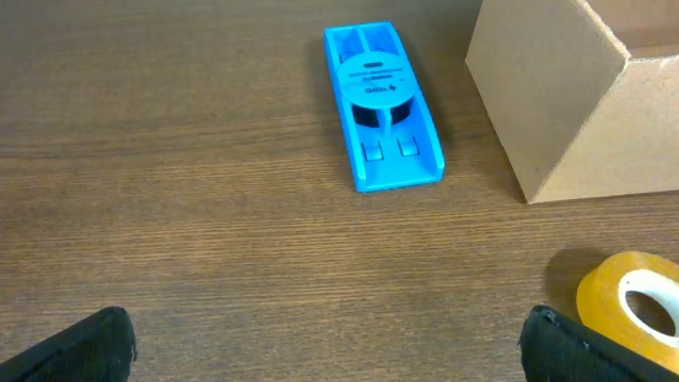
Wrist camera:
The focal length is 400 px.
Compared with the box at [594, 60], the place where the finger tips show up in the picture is lower.
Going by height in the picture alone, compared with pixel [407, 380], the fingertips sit higher.
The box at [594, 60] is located 159 mm from the end effector's fingertips.
